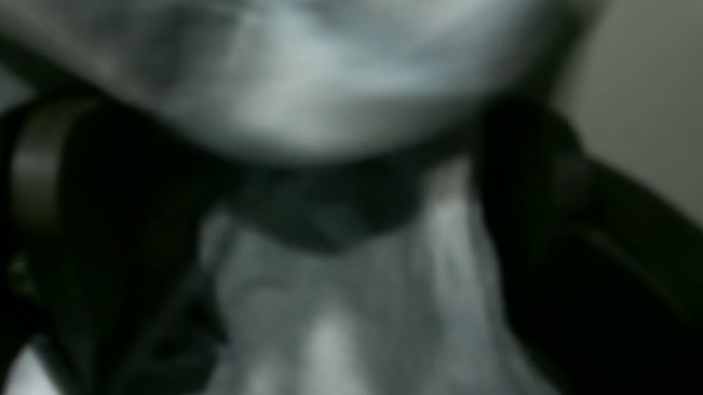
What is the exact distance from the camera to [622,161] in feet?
0.377

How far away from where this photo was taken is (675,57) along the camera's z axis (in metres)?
0.109

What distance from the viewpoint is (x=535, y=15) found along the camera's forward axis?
9.7cm

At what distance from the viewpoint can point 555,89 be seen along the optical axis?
10.3 centimetres

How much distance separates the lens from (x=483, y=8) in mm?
96

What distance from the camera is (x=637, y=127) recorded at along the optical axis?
0.113 metres

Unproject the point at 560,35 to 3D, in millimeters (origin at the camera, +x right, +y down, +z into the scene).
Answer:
(35, -27, 101)

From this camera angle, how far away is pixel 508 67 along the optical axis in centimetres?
9.7

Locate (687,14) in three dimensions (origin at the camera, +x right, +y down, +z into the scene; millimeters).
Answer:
(58, -32, 108)

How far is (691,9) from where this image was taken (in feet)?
0.353

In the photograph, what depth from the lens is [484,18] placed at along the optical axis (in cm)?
9.6

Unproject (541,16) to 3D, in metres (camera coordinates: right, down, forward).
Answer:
(0.030, -0.029, 0.098)
